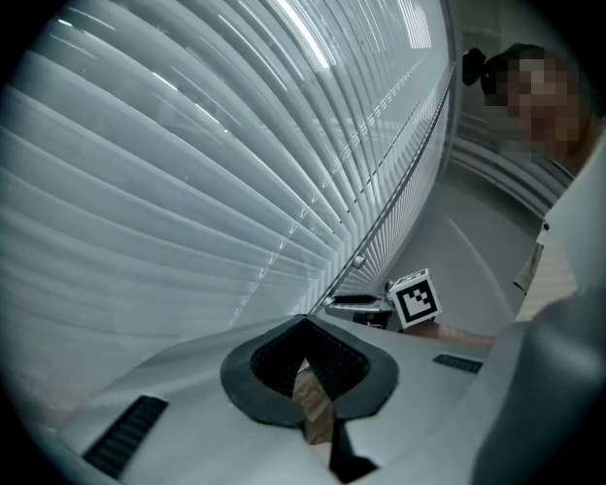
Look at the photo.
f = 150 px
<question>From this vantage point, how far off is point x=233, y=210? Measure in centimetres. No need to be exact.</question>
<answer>about 13 centimetres</answer>
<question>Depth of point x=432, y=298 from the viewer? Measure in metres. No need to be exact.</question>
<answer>about 0.17 metres</answer>
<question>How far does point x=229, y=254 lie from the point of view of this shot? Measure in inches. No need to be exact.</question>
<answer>about 6 inches</answer>
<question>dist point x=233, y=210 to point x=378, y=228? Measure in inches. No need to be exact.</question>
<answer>about 11 inches</answer>
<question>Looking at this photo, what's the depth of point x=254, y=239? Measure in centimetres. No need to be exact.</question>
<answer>about 16 centimetres</answer>
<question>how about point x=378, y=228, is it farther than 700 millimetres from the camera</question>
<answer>no</answer>
